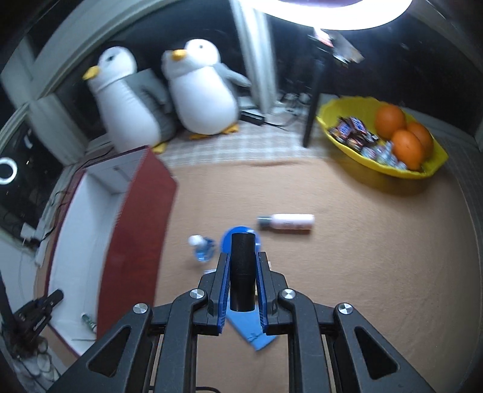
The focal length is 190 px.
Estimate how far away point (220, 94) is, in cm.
28.7
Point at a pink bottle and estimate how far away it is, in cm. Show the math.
Position in the image: (288, 223)
Endpoints: (258, 221), (314, 222)
Span in the image = √((314 - 258)² + (222 - 221)²) = 56 px
Real span ≈ 7.3 cm
Depth = focal length × real span / span in the image = 190 × 7.3 / 56 = 24.8 cm
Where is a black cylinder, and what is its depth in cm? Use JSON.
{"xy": [242, 269], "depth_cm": 10.7}
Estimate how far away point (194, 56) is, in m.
0.225
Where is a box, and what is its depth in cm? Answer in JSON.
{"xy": [135, 229], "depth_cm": 20.5}
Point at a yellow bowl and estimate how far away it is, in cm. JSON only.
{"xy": [346, 107], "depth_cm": 29.5}
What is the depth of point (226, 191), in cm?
29.2
